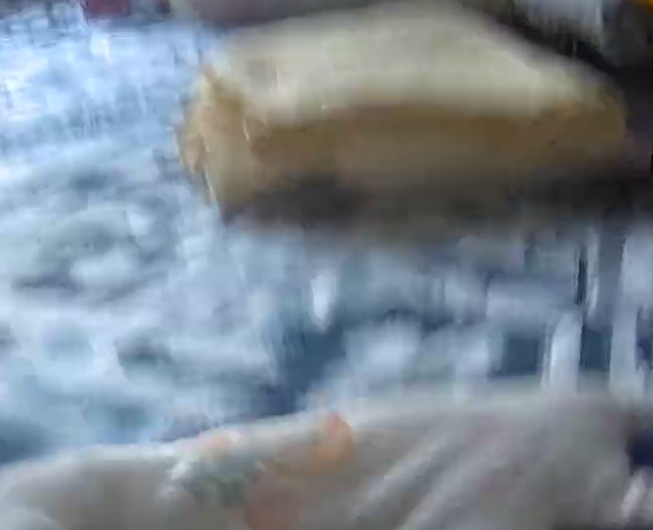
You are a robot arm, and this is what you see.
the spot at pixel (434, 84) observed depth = 446 millimeters
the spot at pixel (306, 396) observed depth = 277 millimeters
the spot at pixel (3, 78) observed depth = 769 millimeters
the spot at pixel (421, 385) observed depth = 287 millimeters
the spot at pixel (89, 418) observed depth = 258 millimeters
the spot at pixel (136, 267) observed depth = 363 millimeters
